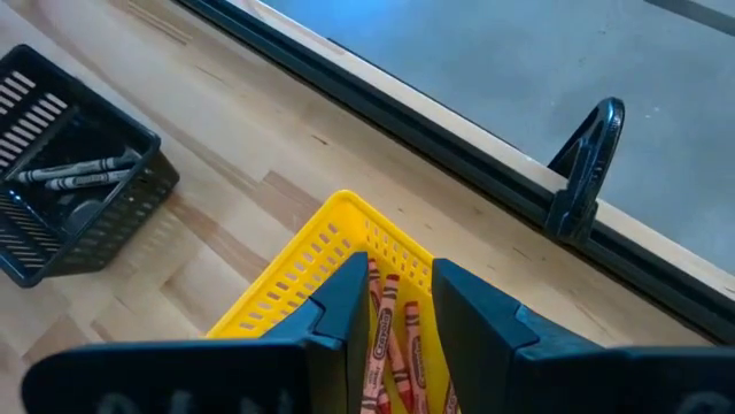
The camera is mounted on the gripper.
(1) Robot, how far forward along the approach axis is the red crayon at (399, 368) from your fingertips?
Solution: about 7.2 centimetres
(2) How does the arm need to move the fingertips, in the gripper frame, to reach the orange-red crayon at (411, 305)?
Solution: 1.2 centimetres to the right, then 8.1 centimetres down, then 9.7 centimetres forward
(3) How far ahead along the tool axis is the yellow bin at (348, 229) from the TCP?
Solution: about 11.1 centimetres
(4) What is the remaining forward travel for the fingers to reach the black bin at (52, 213)?
Solution: about 16.4 centimetres
(5) Before grasping the yellow bin at (348, 229), does the gripper need to go left?
Solution: yes
